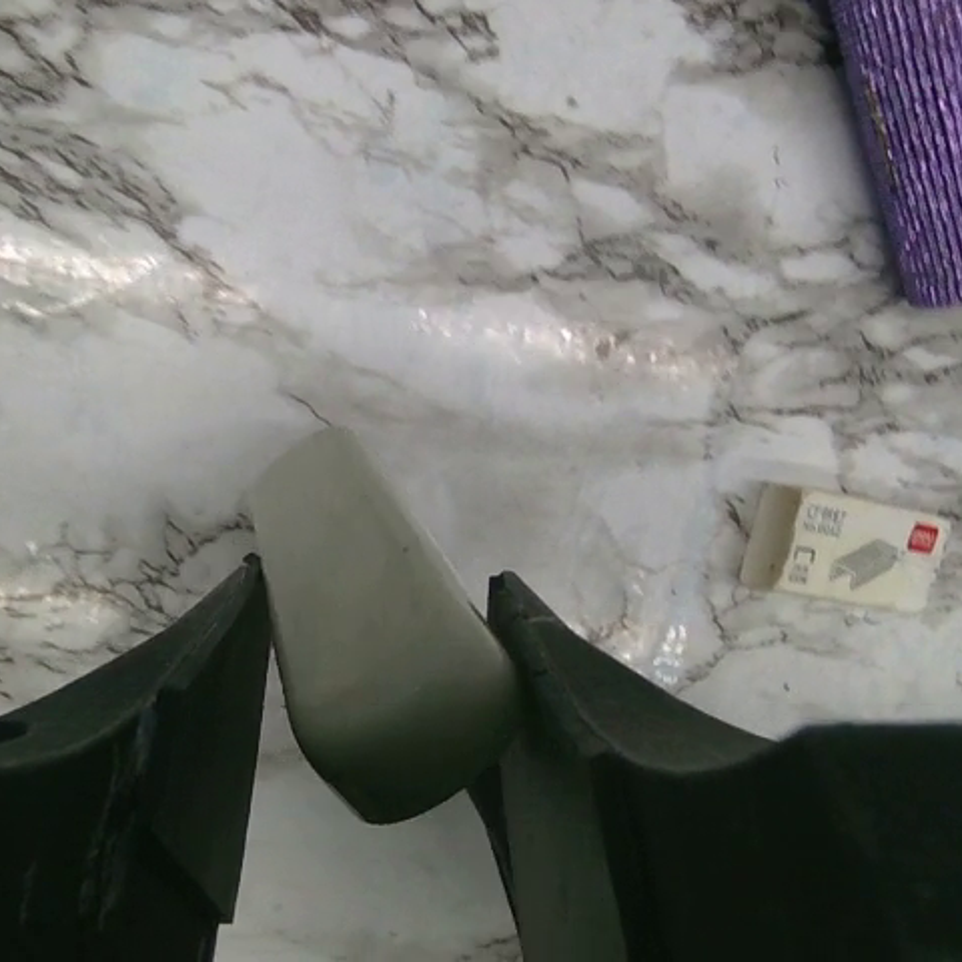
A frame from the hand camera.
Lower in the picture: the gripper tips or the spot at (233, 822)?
the spot at (233, 822)

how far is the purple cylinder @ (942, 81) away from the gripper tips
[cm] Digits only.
18.4

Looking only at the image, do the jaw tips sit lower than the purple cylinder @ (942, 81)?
yes

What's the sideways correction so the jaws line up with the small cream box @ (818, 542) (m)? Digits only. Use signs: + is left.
-0.120

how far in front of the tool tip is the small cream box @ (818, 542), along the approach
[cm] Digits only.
4.9

